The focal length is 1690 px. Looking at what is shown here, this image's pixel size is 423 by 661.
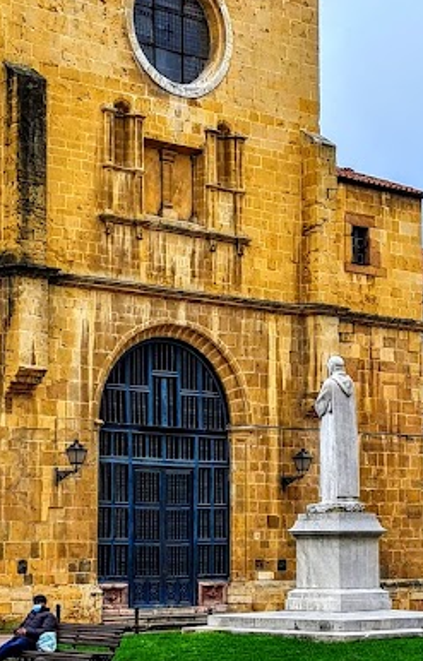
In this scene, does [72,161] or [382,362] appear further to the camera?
[382,362]

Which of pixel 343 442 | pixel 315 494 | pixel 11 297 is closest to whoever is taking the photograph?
pixel 343 442

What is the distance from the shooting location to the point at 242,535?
3866 centimetres

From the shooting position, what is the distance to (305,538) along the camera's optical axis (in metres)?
26.2

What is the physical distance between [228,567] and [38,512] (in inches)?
245

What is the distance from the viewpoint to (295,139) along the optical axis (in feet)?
135

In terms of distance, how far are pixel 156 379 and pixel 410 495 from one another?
8426 mm

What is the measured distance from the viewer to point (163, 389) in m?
37.8

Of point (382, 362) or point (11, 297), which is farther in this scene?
point (382, 362)

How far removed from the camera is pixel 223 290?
1526 inches

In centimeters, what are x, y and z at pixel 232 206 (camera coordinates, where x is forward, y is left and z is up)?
(3938, -48, 290)

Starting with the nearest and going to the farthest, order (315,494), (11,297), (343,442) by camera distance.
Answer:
1. (343,442)
2. (11,297)
3. (315,494)

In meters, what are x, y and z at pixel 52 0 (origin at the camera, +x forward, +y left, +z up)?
(35.96, 3.41, 7.07)

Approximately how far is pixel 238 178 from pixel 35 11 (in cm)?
674

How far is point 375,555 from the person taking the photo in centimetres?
2654

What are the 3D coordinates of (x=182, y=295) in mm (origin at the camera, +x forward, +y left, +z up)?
(37643, 650, 784)

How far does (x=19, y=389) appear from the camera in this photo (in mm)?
33897

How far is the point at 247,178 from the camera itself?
39.8 metres

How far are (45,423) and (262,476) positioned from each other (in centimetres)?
682

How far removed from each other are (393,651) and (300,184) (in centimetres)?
1978

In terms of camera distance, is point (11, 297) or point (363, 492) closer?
point (11, 297)

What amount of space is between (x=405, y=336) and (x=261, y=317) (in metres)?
5.17

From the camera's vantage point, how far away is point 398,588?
4170 cm
